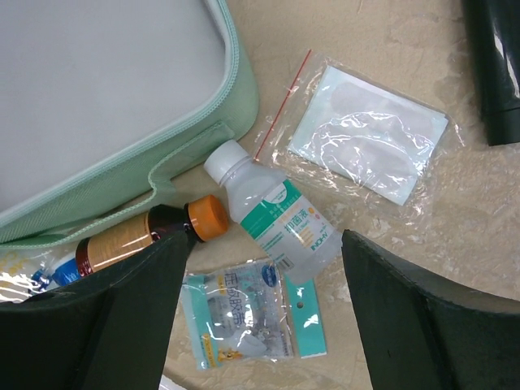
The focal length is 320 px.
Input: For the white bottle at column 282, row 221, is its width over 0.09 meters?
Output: No.
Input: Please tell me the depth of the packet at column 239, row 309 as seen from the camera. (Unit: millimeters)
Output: 229 millimeters.
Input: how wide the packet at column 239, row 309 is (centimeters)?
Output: 7 centimeters.
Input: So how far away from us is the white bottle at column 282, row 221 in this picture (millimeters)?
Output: 190 millimeters.
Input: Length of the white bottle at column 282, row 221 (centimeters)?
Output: 10 centimeters.
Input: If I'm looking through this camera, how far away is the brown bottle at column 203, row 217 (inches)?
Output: 8 inches.
